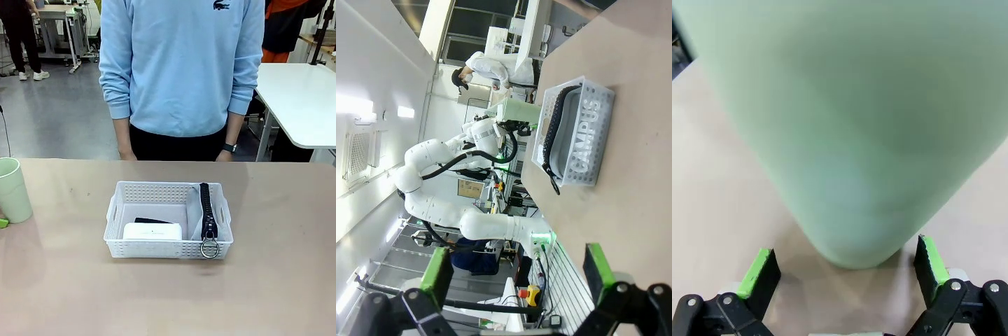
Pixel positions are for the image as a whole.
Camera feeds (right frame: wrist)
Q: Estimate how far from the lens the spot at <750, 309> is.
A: 90 millimeters.
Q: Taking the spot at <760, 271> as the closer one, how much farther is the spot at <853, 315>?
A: 23 millimeters.
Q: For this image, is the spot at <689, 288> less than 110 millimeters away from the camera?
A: No.
